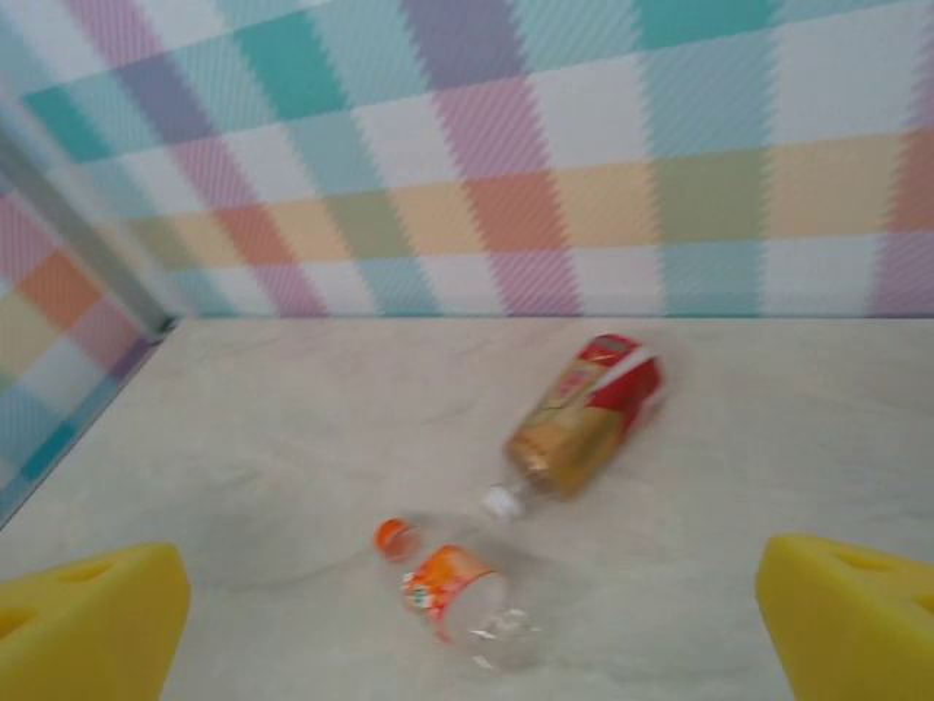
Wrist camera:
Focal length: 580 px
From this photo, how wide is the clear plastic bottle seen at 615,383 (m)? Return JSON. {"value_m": 0.071}
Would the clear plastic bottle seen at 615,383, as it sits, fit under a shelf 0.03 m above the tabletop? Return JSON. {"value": false}
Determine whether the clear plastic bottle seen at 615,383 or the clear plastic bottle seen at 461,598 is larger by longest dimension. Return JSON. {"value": "clear plastic bottle seen at 615,383"}
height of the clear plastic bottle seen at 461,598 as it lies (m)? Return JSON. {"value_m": 0.057}
